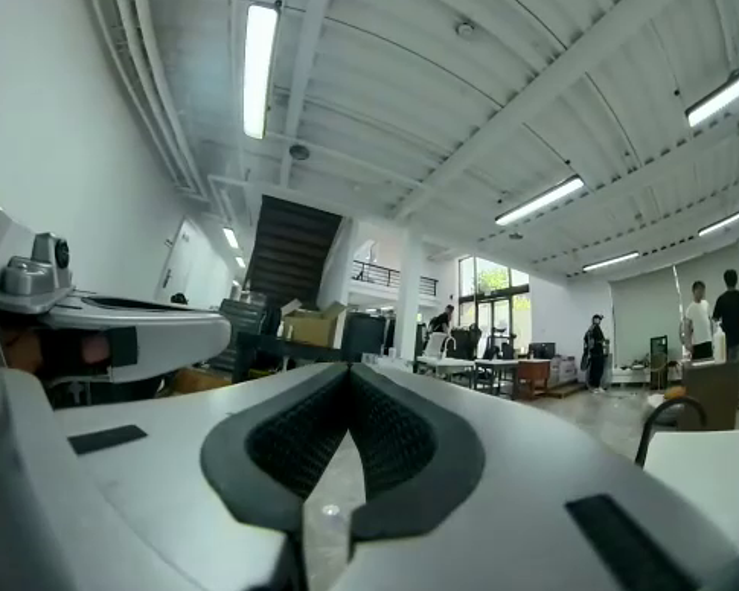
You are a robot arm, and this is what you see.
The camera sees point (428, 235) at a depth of 11.8 ft.
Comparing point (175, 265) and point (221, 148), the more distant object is point (175, 265).
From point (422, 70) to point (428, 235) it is 8.3 ft.
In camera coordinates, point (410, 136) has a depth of 6.4 ft.
